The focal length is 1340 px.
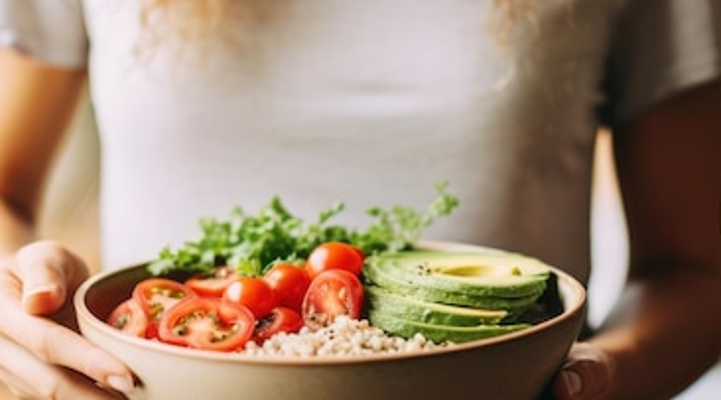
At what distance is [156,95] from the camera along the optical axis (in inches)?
42.2

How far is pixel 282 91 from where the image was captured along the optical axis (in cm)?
107

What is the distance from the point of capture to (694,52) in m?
1.08

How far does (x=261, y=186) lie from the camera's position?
107 cm

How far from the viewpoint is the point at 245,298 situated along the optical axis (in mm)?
781

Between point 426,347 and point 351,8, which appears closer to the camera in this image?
point 426,347

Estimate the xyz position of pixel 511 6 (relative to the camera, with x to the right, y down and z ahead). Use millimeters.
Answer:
(119, -152, 1057)

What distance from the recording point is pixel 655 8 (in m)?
1.11

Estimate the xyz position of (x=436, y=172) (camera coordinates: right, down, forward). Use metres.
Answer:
(0.06, -0.02, 1.06)

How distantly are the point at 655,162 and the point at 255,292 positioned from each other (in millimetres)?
460

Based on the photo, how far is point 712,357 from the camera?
42.4 inches

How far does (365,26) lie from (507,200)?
7.0 inches

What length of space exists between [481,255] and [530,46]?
237 millimetres

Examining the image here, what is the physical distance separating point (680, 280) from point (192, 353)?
52cm

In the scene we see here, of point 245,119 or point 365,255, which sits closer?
point 365,255

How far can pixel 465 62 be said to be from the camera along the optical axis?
1.06 m

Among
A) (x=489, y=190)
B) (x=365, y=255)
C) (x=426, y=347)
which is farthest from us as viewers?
(x=489, y=190)

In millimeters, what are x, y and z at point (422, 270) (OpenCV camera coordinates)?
(38, 43, 818)

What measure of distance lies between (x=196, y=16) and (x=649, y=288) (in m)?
0.43

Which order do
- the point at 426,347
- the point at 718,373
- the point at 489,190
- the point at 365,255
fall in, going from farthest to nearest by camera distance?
the point at 718,373 > the point at 489,190 > the point at 365,255 > the point at 426,347

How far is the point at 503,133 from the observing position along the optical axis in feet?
3.47

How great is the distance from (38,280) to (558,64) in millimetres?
480
